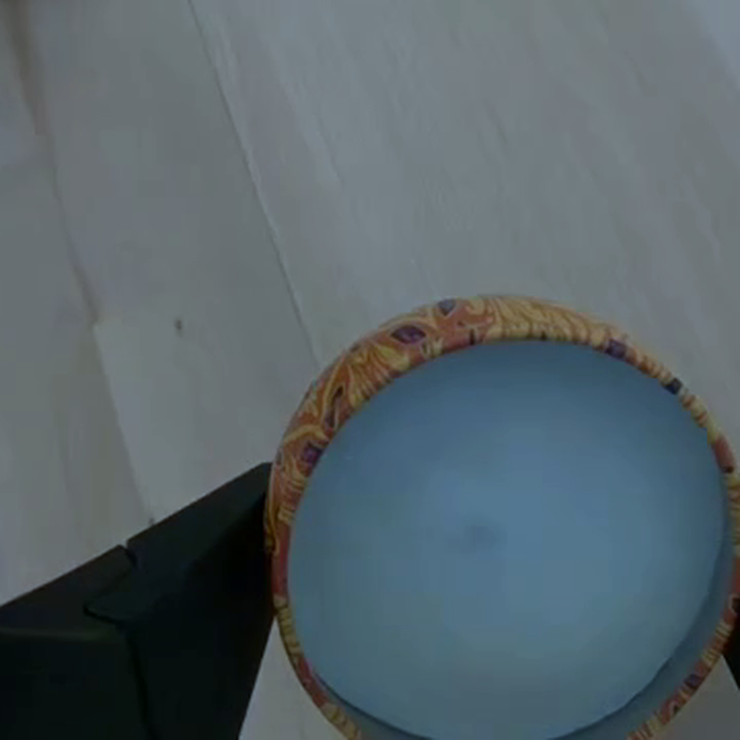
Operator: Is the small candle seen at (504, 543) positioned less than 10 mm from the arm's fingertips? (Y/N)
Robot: N
